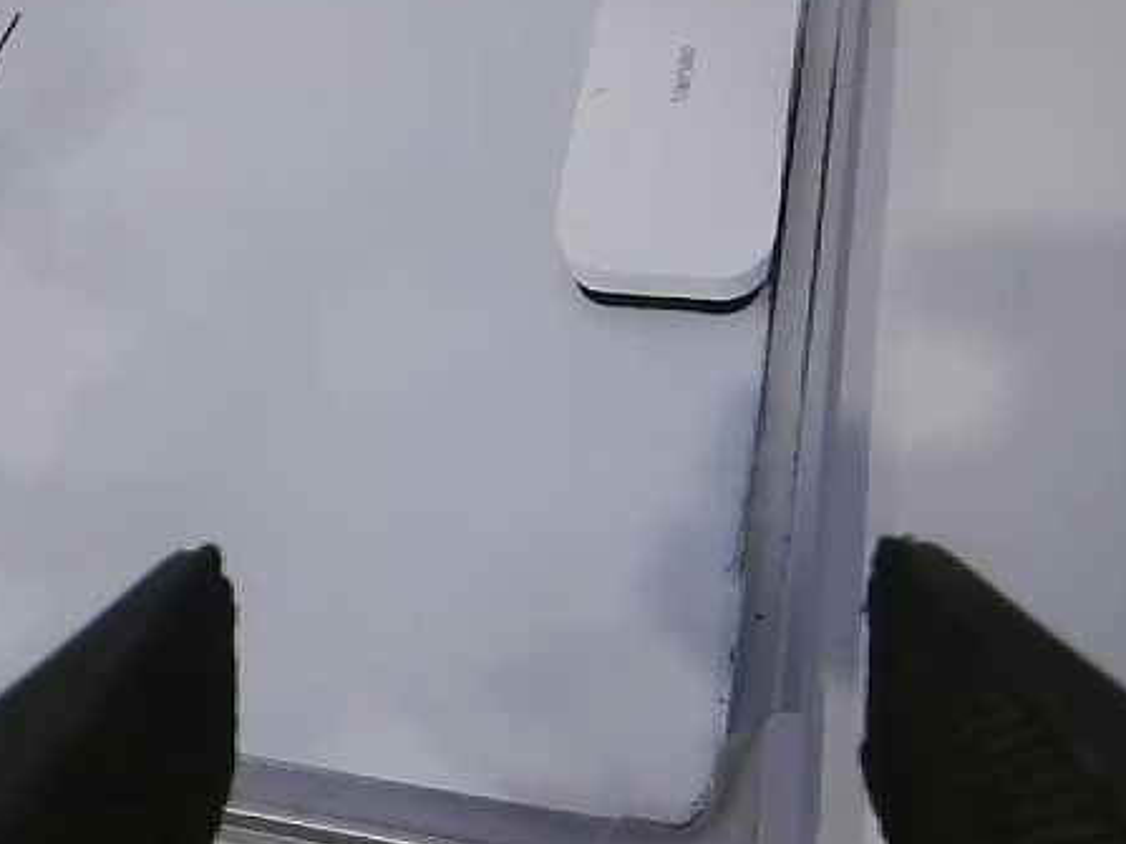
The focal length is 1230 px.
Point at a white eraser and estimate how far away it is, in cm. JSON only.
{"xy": [676, 159], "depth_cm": 36.8}
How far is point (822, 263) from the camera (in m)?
0.359
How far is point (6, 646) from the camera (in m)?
0.320
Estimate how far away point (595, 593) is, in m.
0.304
